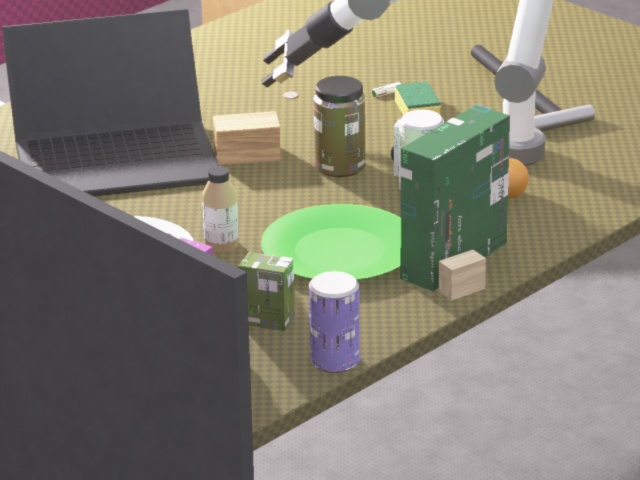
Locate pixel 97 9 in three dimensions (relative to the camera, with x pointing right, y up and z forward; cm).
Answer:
(-58.1, 60.1, 599.3)

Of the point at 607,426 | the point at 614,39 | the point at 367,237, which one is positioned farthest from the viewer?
the point at 607,426

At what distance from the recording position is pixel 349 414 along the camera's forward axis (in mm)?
4383

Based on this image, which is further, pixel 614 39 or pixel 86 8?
pixel 86 8

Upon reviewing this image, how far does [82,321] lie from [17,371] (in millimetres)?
215

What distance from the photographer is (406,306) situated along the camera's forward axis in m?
3.200

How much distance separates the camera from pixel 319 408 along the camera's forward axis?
9.880ft

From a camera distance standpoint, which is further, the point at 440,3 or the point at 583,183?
the point at 440,3

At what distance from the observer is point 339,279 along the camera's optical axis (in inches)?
119.06

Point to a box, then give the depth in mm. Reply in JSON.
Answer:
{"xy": [269, 290], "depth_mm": 3122}

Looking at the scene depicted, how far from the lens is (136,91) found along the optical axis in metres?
3.687

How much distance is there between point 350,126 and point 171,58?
369 mm

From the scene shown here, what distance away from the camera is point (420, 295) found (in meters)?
3.226

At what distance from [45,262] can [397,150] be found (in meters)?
0.678

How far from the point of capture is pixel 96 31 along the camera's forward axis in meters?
3.685

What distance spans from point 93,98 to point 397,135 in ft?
1.682

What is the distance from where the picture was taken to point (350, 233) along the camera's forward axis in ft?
11.088

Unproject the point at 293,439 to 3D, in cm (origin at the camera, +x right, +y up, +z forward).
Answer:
(-5.0, -37.5, 431.2)
